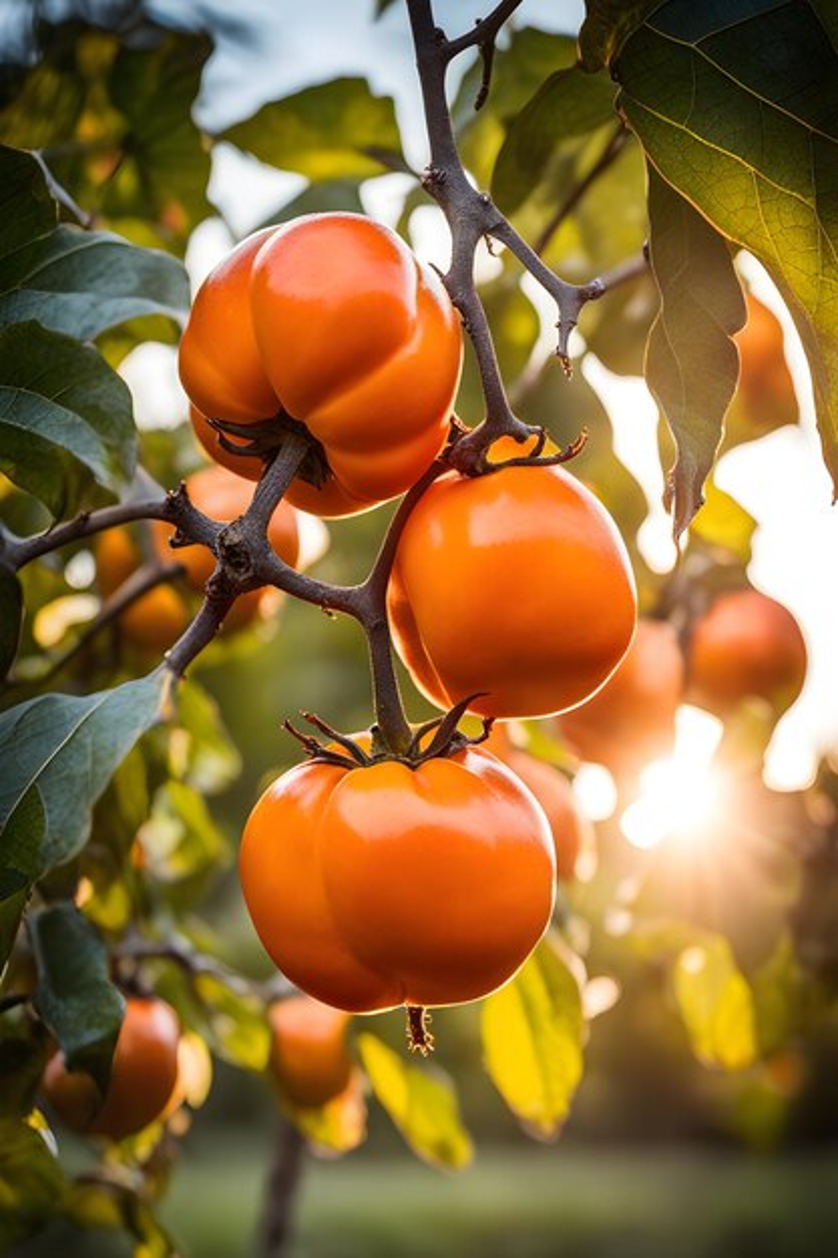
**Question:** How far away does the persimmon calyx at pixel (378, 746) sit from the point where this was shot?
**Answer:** 51.2 cm

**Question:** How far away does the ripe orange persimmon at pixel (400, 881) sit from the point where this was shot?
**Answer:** 47.1 cm

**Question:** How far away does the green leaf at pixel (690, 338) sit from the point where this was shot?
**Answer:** 49.0 cm

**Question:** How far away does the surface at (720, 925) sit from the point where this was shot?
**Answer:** 84.7 cm

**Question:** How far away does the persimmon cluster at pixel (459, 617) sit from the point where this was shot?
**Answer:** 47.8 cm

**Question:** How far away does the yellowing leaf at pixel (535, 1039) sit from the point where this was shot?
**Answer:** 71.7 cm

